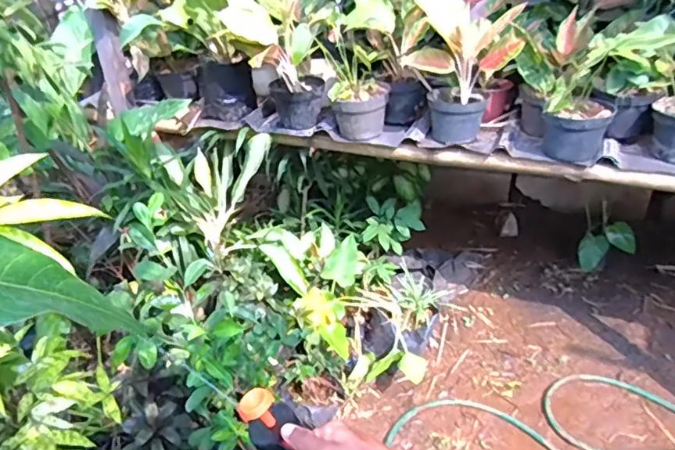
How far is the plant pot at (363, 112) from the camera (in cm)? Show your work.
Edge pixels: (378, 85), (378, 136)
Real size: about 15.4 cm
Apparent size = 136 - 85 = 51 px
Focal length: about 530 px
Depth = focal length * real size / apparent size = 530 * 15.4 / 51 = 160.0 cm
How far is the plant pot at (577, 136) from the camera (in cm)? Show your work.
Edge pixels: (543, 119), (612, 119)
Real size: about 18.2 cm
Apparent size = 612 - 543 = 69 px
Depth = focal length * real size / apparent size = 530 * 18.2 / 69 = 139.8 cm
